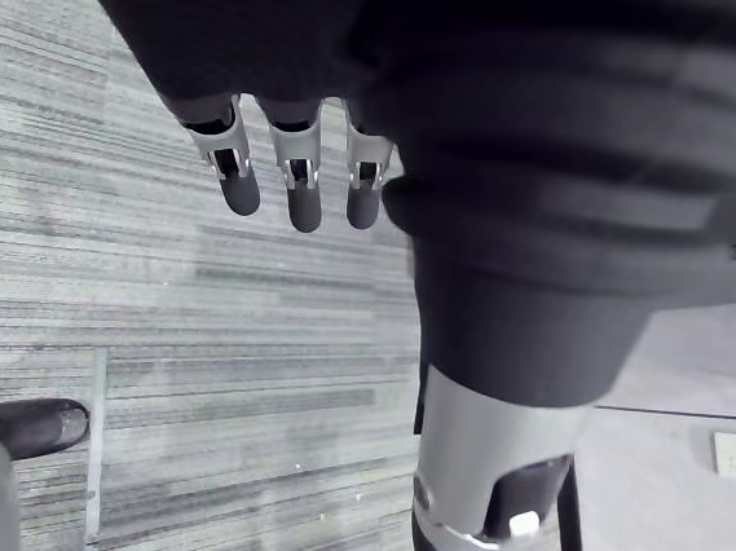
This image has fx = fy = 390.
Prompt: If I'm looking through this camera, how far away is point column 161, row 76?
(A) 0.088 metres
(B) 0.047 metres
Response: A

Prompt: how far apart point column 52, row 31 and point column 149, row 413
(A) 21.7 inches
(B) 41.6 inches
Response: A

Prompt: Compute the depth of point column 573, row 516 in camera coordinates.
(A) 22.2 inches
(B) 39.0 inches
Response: B

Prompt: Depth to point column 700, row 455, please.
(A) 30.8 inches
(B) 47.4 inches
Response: A

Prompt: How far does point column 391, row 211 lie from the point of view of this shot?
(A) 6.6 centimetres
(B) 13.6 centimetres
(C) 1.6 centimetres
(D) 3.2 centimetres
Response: A

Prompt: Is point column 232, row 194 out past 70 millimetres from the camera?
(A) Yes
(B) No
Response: A

